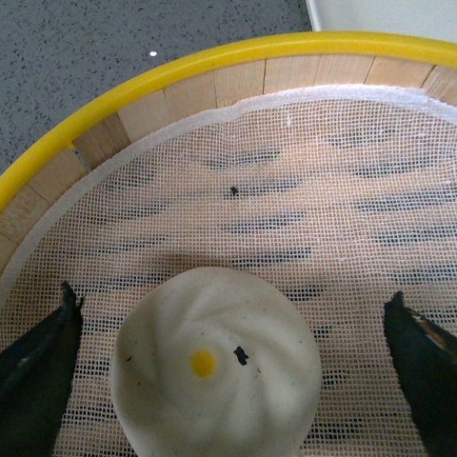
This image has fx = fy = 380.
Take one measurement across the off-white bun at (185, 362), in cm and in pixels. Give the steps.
Real size ~ 5.4 cm
Endpoints: (111, 362), (320, 362)
Size in pixels = 320 - 111 = 209 px
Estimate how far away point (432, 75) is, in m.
0.121
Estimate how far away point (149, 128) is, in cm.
13.5
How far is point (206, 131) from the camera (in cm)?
14.4
